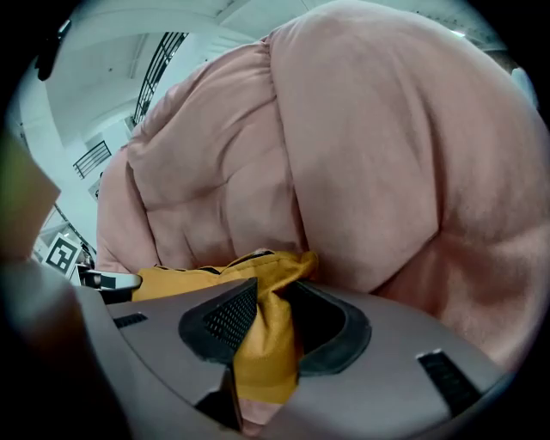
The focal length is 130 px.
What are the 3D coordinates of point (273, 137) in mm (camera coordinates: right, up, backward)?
(-1, 87, -128)

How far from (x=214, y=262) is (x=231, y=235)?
6.9 cm

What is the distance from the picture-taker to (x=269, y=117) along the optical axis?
124mm

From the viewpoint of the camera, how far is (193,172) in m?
0.151

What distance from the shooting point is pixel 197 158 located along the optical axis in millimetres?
142

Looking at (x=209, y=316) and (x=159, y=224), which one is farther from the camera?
(x=159, y=224)

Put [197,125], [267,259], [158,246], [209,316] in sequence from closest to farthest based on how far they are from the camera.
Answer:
[209,316], [267,259], [197,125], [158,246]

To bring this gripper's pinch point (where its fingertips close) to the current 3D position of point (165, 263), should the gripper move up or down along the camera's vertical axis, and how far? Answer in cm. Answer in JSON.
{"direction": "down", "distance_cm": 4.0}

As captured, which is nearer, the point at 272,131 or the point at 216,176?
the point at 272,131

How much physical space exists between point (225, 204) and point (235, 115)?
107 millimetres

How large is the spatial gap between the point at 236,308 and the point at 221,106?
0.646 feet

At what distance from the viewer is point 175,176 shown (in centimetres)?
15.7

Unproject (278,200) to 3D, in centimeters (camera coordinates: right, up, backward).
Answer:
(0.3, 1.8, -13.6)

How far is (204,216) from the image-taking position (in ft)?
0.587

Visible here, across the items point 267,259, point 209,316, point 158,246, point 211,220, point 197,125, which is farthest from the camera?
point 158,246

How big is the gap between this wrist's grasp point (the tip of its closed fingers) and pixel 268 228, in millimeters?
52

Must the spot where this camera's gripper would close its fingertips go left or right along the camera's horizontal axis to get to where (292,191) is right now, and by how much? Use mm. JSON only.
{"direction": "right", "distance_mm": 25}

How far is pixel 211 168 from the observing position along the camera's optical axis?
0.481ft

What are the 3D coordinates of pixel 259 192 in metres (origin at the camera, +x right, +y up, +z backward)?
(-0.018, 0.027, -0.140)

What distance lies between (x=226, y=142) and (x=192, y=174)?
0.066 meters

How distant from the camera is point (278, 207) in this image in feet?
0.444

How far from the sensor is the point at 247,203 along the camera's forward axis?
0.144 m

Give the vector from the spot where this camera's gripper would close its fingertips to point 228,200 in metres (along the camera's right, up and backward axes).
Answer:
(-0.051, 0.074, -0.048)

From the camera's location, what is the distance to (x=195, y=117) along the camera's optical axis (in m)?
0.120

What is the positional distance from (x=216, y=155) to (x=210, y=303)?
150mm

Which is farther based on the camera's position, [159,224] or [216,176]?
[159,224]

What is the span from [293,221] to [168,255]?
0.246 m
